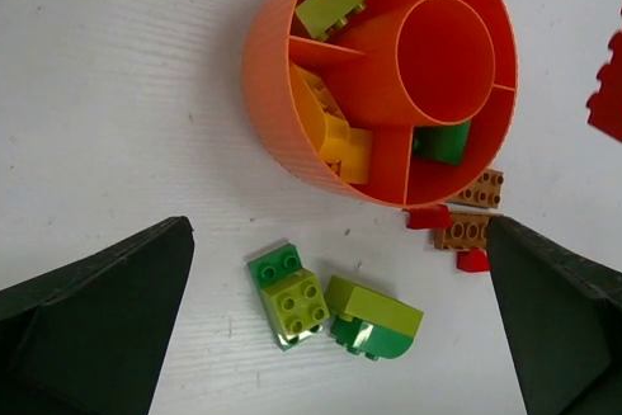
<question>Relative to the photo, should the lime-on-green lego at (349, 300) be pushed down or up so it arrives at the small red lego at (425, 217)?</question>
<answer>up</answer>
<question>Is the 0.9 cm opening of the gripper too small for the green lego at (367, 338)?</question>
<answer>Yes</answer>
<question>Along the camera's axes, how far is it from the small red lego at (425, 217) to the green lego at (367, 338) in each of left/right, up/down and forward/back? Use cm. Positive means left and up and forward.</question>
<answer>[4.4, -7.7, -3.7]</answer>
